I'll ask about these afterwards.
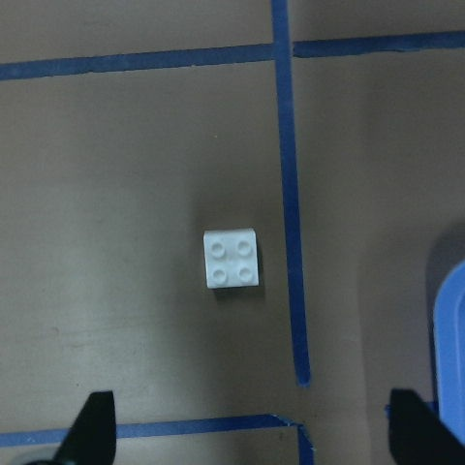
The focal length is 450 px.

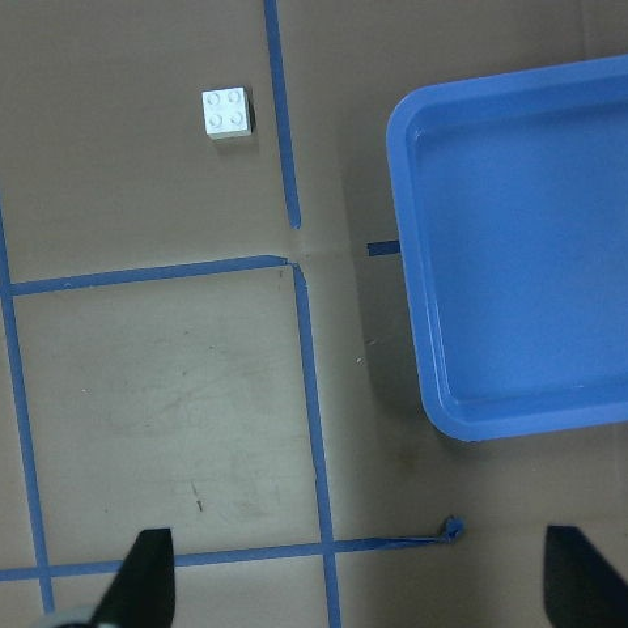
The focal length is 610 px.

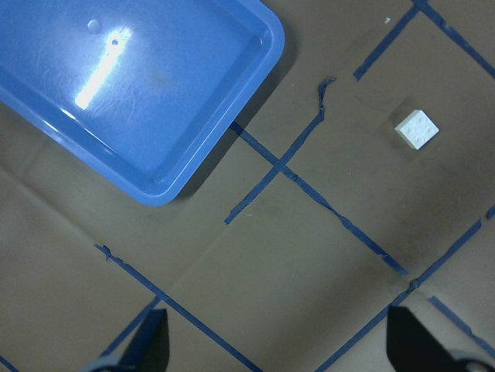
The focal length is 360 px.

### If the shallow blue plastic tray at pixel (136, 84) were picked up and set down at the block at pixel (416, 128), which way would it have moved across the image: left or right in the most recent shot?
Right

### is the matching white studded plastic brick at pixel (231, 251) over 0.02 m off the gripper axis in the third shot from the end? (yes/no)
Yes

